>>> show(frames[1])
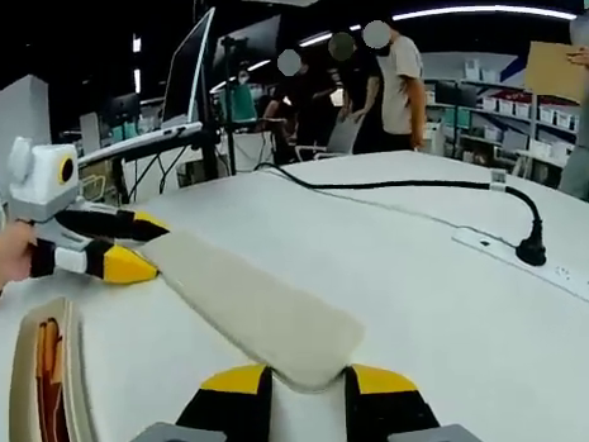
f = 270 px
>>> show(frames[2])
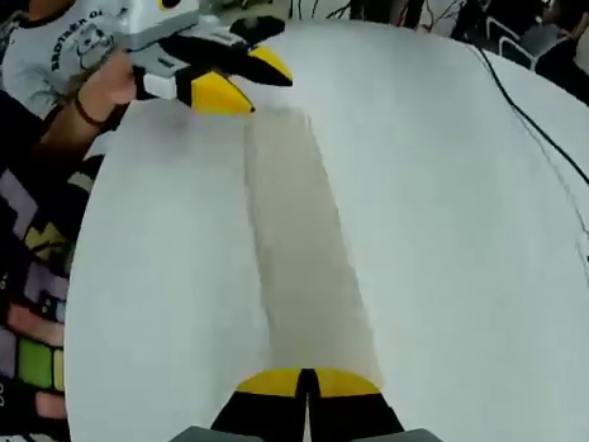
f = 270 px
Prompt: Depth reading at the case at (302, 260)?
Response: approx. 18.7 centimeters

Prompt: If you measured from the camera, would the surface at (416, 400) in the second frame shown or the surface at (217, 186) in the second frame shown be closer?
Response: the surface at (416, 400) in the second frame shown

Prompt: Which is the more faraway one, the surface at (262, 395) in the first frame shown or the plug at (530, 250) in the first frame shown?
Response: the plug at (530, 250) in the first frame shown

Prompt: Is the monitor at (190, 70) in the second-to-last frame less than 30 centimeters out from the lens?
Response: no

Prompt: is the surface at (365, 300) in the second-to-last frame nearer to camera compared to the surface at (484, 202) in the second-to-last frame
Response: yes

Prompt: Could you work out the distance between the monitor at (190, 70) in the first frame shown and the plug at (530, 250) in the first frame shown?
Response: approx. 60.5 centimeters

